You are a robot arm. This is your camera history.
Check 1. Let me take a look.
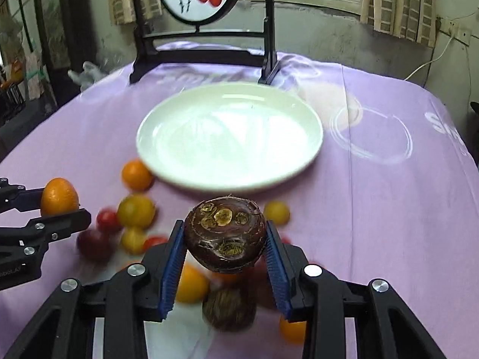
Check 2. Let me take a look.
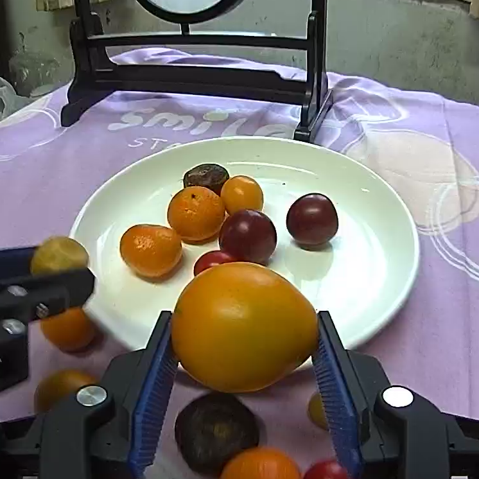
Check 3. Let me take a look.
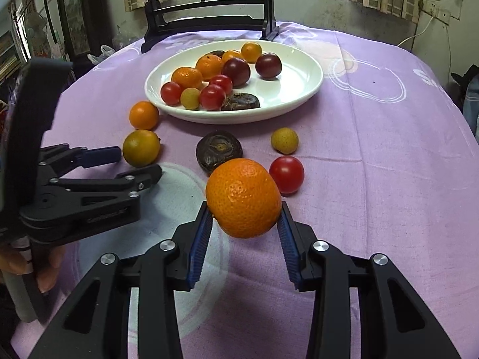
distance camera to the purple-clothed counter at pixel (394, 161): 18.0 cm
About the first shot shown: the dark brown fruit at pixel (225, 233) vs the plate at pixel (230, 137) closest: the dark brown fruit
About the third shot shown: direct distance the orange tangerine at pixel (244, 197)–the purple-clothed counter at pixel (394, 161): 18.3 cm
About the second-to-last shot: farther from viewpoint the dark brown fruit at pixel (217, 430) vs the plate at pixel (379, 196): the plate
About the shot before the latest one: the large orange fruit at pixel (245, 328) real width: 3.6 cm
